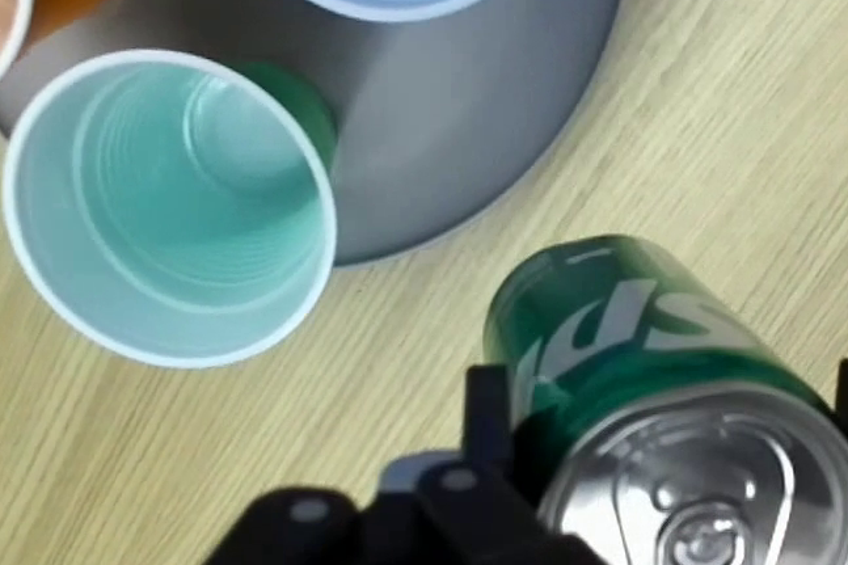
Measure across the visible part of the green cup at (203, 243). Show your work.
Real span ≈ 9.3 cm
Endpoints: (47, 86), (291, 331)
Apparent span = √((291 − 47)² + (331 − 86)²) = 346 px
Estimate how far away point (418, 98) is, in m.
0.378
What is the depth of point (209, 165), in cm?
35.9
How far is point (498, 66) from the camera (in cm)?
37.2
